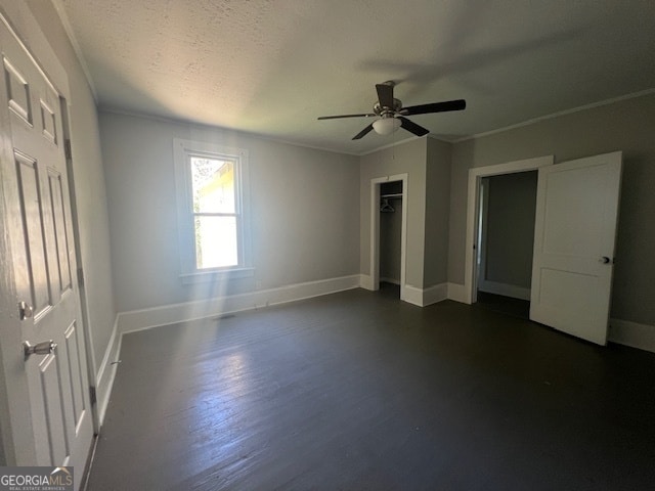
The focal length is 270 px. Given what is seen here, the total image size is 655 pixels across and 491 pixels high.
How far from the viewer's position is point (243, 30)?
5.79 ft

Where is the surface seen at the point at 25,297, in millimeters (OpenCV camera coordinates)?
(-1042, 178, 917)

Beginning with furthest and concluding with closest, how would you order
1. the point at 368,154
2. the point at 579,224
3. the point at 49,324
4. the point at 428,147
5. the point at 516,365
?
1. the point at 368,154
2. the point at 428,147
3. the point at 579,224
4. the point at 516,365
5. the point at 49,324

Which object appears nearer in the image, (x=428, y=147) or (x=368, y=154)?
(x=428, y=147)

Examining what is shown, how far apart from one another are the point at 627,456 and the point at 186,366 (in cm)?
316

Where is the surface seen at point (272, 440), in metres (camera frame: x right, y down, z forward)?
(-0.34, 1.20, 1.64)

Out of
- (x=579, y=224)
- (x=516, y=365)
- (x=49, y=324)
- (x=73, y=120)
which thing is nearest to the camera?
(x=49, y=324)

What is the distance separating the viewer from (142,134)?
125 inches

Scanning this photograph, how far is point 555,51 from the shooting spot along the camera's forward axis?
200 centimetres

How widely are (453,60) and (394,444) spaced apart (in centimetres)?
277

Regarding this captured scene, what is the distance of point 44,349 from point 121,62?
2.26 metres

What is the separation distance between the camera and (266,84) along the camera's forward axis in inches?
96.7

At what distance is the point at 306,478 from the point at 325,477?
10 centimetres

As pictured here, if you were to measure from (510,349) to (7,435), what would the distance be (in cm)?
347

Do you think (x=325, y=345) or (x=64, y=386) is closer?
(x=64, y=386)

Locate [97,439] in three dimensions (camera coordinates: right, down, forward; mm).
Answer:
(-1417, 1196, 1641)

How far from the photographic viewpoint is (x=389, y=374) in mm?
2322

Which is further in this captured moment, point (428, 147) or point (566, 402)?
point (428, 147)

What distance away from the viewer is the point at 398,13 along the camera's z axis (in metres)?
1.63

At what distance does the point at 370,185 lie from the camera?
195 inches

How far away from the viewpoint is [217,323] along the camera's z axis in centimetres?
350

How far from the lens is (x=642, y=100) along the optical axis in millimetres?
2660

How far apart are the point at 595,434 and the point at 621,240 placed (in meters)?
2.26
